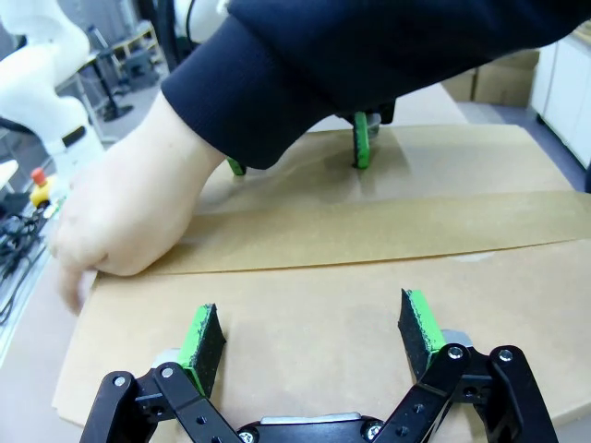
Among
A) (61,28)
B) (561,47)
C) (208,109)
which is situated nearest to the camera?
(208,109)

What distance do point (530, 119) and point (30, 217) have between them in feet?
10.026

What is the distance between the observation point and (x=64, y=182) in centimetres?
58.5

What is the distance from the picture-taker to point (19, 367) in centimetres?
25.8

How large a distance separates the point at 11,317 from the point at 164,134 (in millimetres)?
569

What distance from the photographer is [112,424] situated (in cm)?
8.3

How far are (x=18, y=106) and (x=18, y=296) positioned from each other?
36.9 cm

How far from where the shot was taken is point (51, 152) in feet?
1.727

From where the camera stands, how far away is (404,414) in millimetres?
83

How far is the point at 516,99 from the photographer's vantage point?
2281 mm

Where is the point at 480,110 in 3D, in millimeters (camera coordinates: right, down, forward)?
(1445, -920, 2256)

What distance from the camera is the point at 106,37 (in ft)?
11.122

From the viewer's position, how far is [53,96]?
18.31 inches

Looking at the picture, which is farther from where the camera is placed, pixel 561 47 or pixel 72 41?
pixel 561 47

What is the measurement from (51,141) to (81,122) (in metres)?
0.072

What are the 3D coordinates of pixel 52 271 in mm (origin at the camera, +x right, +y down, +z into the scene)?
(-316, 57, 355)

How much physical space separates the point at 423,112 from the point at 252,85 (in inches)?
15.15

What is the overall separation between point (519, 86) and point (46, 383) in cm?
316.6

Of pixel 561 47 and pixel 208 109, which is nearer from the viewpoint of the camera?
pixel 208 109

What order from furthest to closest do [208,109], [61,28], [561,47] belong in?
[561,47]
[61,28]
[208,109]

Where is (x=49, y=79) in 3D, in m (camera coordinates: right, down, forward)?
(-0.441, -0.265, 0.446)

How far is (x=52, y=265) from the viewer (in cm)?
36.3

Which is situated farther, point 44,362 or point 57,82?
point 57,82
